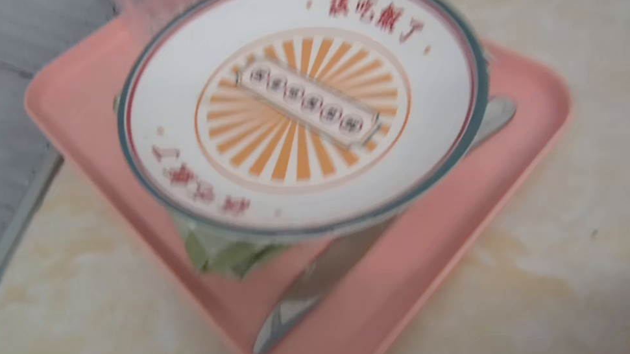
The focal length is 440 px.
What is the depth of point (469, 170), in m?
0.226
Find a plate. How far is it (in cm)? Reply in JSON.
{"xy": [301, 106], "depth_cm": 24.0}
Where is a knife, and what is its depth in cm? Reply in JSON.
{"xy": [340, 257], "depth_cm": 20.6}
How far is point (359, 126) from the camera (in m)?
0.228
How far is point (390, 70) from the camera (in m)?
0.247
